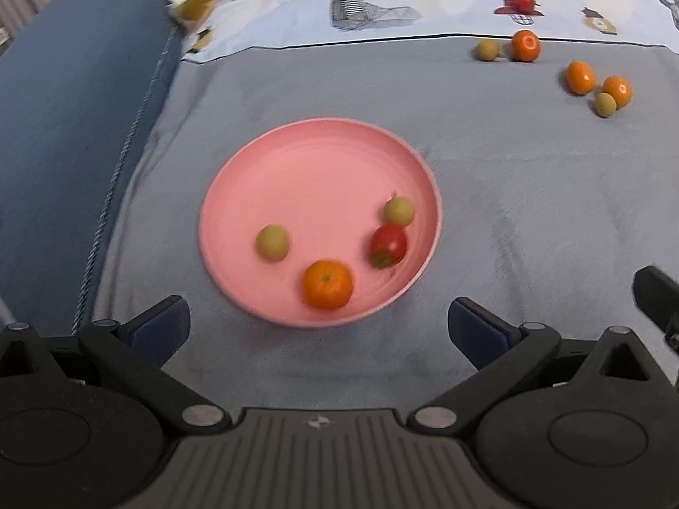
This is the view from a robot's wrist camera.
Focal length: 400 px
camera-nearest of the blue cushion and the smaller orange fruit seen at (618, 87)	blue cushion
the red tomato seen at (386, 248) aperture needed (mm)	30
depth reading for the red tomato seen at (386, 248) (mm)	299
